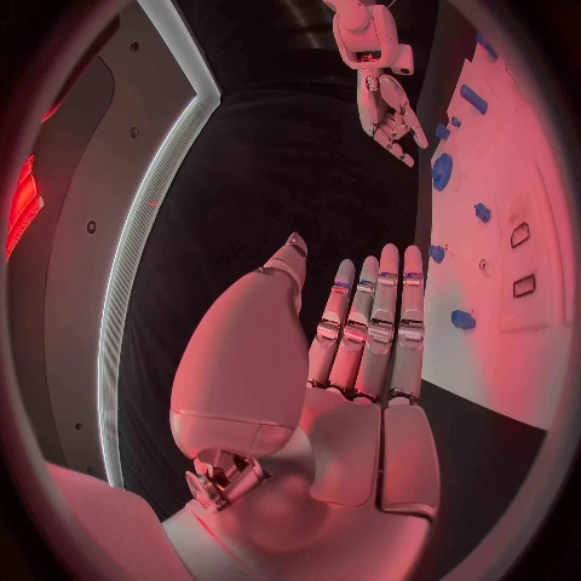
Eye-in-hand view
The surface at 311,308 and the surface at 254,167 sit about 64.7 cm from each other.
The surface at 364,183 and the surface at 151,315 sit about 123.1 cm from each other.
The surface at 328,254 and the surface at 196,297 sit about 60.2 cm from each other.
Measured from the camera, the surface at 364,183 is 59.5 cm away.
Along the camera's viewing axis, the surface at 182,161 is 95.4 cm out.
